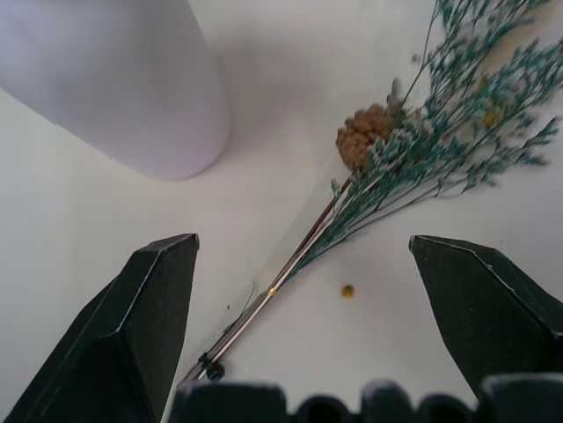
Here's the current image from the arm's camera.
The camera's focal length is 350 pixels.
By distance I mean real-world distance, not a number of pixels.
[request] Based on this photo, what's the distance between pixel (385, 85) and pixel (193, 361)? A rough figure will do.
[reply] Around 191 millimetres
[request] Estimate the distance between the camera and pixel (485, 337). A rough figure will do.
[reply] Around 70 millimetres
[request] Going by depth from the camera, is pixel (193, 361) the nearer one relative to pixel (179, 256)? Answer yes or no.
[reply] No
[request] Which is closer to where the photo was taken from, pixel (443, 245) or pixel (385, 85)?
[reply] Pixel (443, 245)
